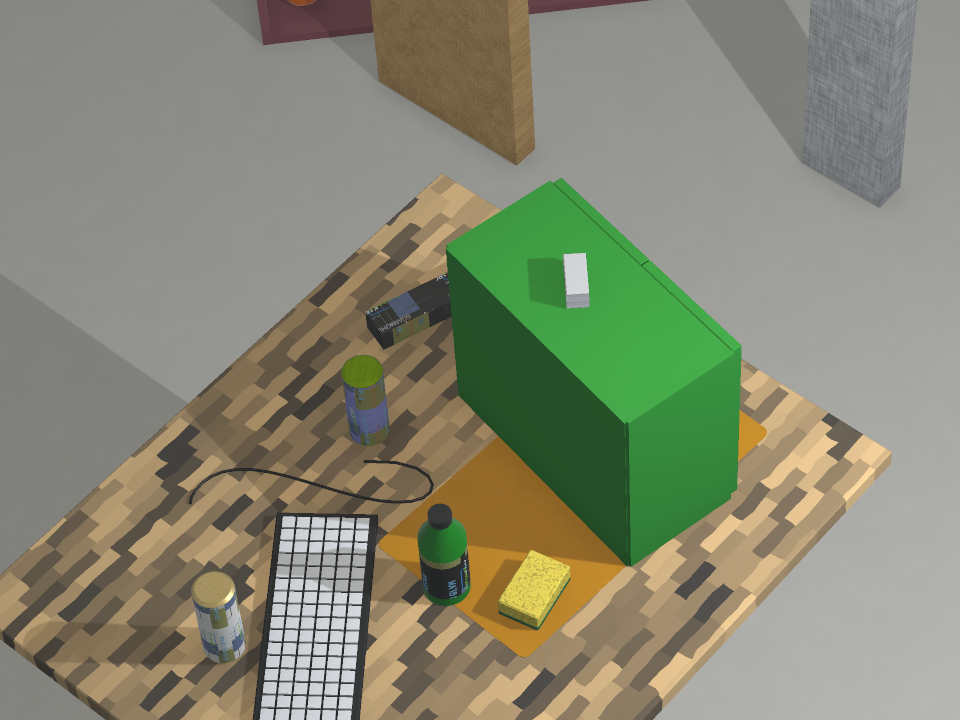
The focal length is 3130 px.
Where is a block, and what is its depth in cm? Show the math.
Pixel: (576, 280)
Edges: (574, 253), (578, 307)
Apparent size = sqrt((578 - 574)**2 + (307 - 253)**2) = 54 px
Real size ~ 6.9 cm
Distance from the camera = focal length * real size / apparent size = 3130 * 6.9 / 54 = 399.9 cm
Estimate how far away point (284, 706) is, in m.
3.825
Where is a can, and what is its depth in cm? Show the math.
Pixel: (218, 617)
Edges: (197, 621), (239, 613)
Apparent size = sqrt((239 - 197)**2 + (621 - 613)**2) = 43 px
Real size ~ 5.2 cm
Distance from the camera = focal length * real size / apparent size = 3130 * 5.2 / 43 = 378.5 cm
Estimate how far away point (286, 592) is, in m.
3.927
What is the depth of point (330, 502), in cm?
402.9
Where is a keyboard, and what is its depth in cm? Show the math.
Pixel: (316, 617)
Edges: (265, 612), (368, 621)
Apparent size = sqrt((368 - 265)**2 + (621 - 612)**2) = 103 px
Real size ~ 13.0 cm
Distance from the camera = focal length * real size / apparent size = 3130 * 13.0 / 103 = 395.0 cm
